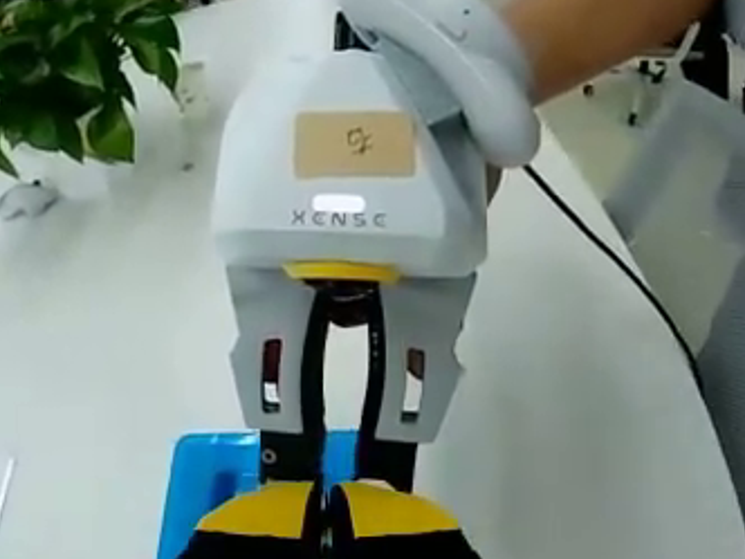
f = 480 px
To tow the potted plant toward the nearer side edge of the picture, do you pull it right? no
Suppose another picture is butted against this photo's left edge. Is the blue container at column 216, row 463 nearer that shared border than the opposite edge? yes
If the camera rolled a full turn around its lens axis, which side of the image would the potted plant be on, right or left? left
